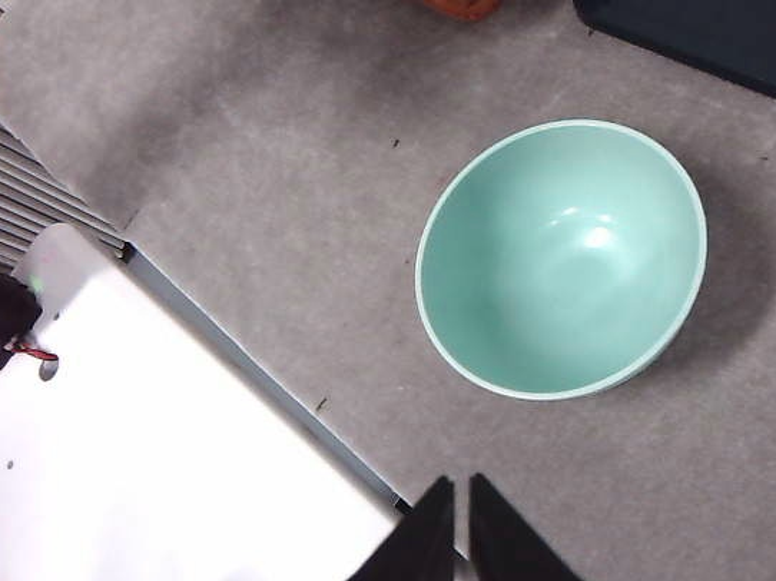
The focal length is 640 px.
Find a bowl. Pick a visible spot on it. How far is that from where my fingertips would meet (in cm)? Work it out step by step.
Where the fingertips would meet: at (463, 496), depth ~ 12.3 cm
Bowl: at (561, 258), depth ~ 31.1 cm
Forward = object depth - fingertip depth = 31.1 - 12.3 = 18.8 cm
Right of the fingertips ~ 4.9 cm
Down from the fingertips ~ -7.0 cm
Total distance = sqrt(forward**2 + right**2 + down**2) = sqrt(18.8**2 + 4.9**2 + (-7.0)**2) = 20.7 cm
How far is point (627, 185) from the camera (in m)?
0.278
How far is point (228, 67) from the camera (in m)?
0.454
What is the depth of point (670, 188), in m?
0.256
